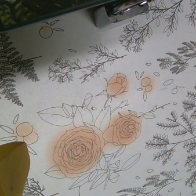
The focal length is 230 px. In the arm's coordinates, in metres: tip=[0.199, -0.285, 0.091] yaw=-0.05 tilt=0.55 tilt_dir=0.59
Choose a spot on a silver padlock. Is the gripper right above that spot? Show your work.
Silver padlock: at (122, 9)
Where the gripper would land: (71, 103)
Error right in the image ≈ 0.026 m
Error up in the image ≈ 0.063 m
Image right, in the arm's axes = (cos(yaw), sin(yaw)) = (cos(-0.05), sin(-0.05)) = (0.999, -0.050)
Image up, in the arm's axes = (-sin(yaw), cos(yaw)) = (0.050, 0.999)
Move = error right × image right + error up × image up = 0.026 × (0.999, -0.050) + 0.063 × (0.050, 0.999) = (0.029, 0.062) m
Goal = tip + move = (0.199, -0.285) + (0.029, 0.062) = (0.228, -0.223) m
Distance to move = √(0.029² + 0.062²) = 0.068 m
Lined up (within 0.02 m)? 0.068 ≥ 0.02, so no
